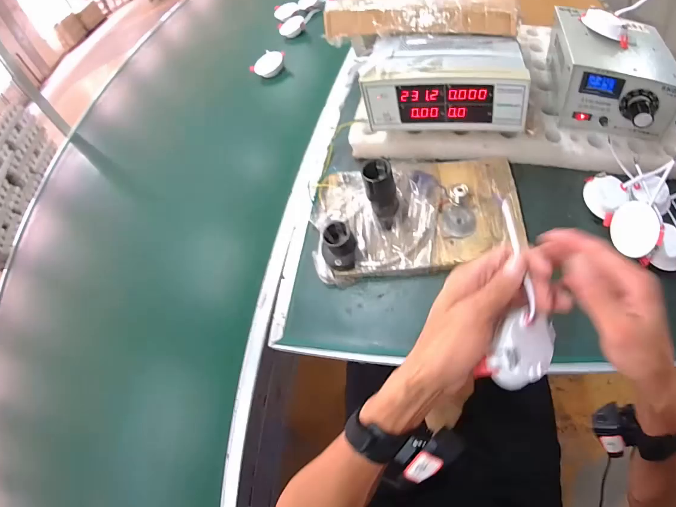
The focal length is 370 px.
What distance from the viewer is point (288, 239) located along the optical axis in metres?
0.555

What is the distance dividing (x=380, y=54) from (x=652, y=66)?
1.262ft

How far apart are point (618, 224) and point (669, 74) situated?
237mm

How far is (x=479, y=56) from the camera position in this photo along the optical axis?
0.401 metres

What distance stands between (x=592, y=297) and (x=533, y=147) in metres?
0.320

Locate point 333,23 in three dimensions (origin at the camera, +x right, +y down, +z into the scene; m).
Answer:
(-0.024, -0.360, 0.502)

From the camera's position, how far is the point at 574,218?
428 mm

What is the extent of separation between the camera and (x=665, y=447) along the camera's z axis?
0.202 metres

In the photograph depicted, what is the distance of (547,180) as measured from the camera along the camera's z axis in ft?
1.536

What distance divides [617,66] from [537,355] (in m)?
0.391

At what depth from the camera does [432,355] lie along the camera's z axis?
253 mm

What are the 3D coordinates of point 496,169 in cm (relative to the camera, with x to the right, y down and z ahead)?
(22.2, -12.1, 47.9)

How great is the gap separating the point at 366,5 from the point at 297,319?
474 mm

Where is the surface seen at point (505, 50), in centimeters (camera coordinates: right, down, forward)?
(21.2, -27.5, 40.1)

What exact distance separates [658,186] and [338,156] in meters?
0.495

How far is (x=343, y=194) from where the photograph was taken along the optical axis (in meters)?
0.515

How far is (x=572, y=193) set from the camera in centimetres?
44.2

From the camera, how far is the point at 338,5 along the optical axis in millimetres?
489
